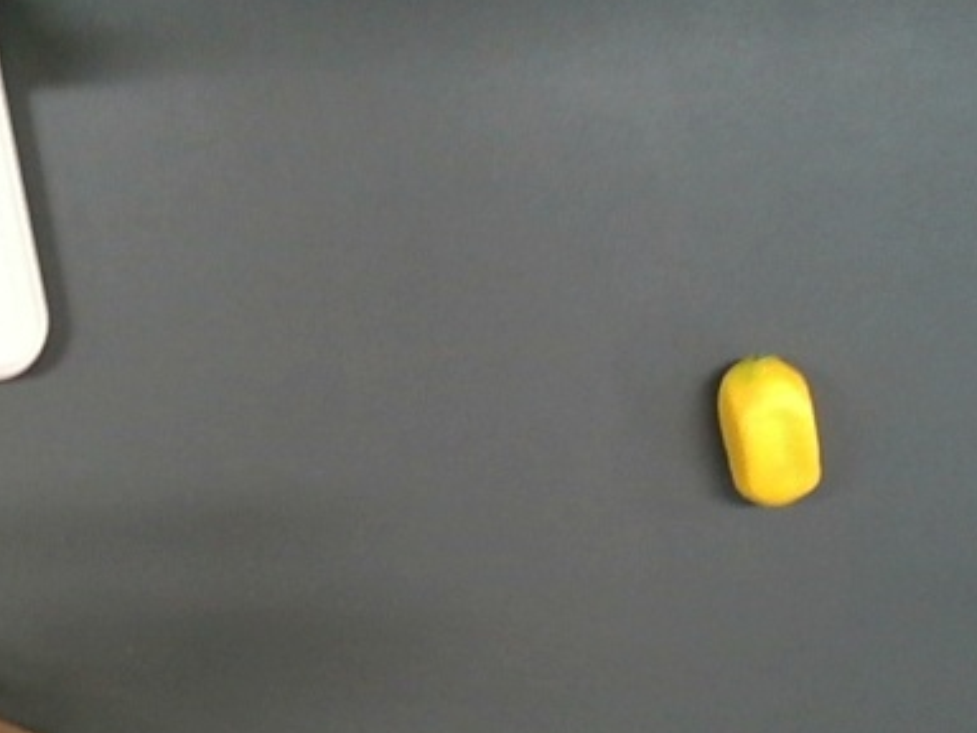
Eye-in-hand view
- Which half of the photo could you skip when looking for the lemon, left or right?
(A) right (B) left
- B
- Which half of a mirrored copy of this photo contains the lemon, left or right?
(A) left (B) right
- A
